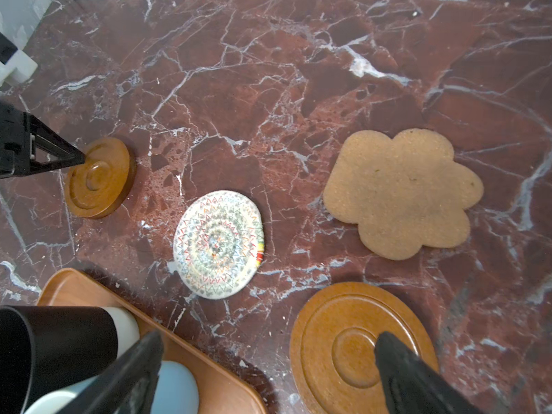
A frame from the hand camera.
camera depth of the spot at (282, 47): 299 mm
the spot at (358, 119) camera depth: 251 mm
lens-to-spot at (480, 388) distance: 175 mm
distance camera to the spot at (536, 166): 204 mm
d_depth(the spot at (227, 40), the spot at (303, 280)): 105 mm
